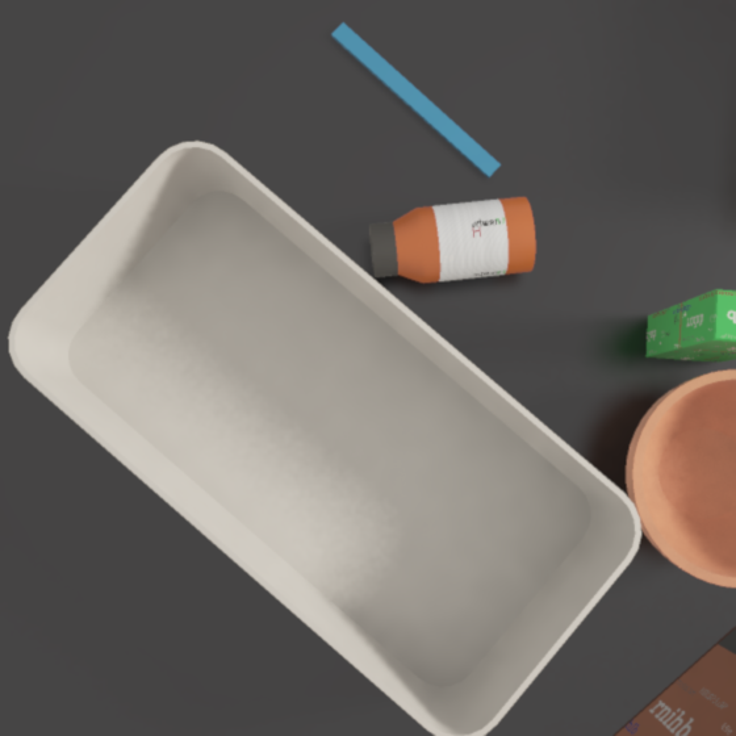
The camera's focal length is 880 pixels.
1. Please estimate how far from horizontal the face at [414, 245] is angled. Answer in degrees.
27
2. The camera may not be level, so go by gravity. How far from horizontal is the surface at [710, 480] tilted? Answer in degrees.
0
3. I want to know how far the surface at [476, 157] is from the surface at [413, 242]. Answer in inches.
3.1
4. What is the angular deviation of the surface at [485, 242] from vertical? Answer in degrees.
73
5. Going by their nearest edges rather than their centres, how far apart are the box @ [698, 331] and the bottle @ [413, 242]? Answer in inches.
3.0
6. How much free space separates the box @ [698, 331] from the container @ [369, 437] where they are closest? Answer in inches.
3.2
